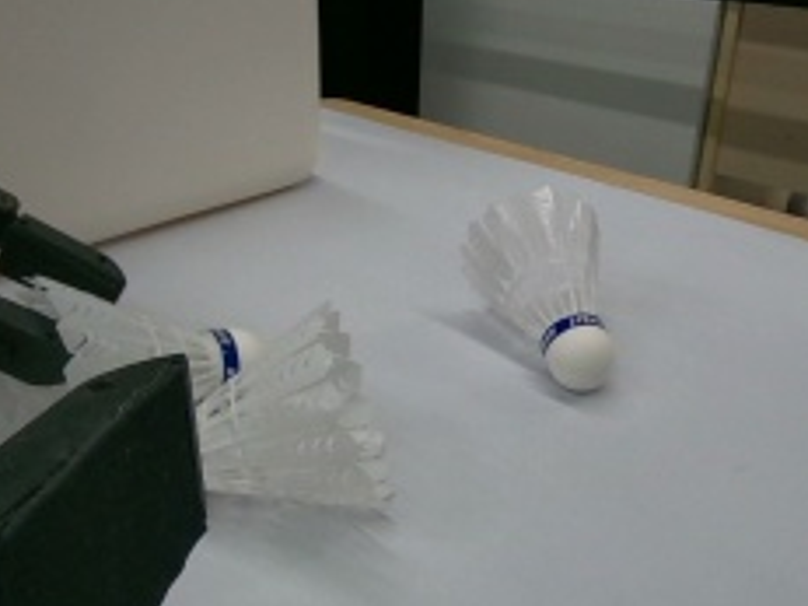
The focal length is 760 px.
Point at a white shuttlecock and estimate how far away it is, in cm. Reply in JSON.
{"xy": [533, 239], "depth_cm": 30.2}
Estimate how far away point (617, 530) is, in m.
0.225
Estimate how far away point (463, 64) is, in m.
1.765
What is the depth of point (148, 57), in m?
0.368
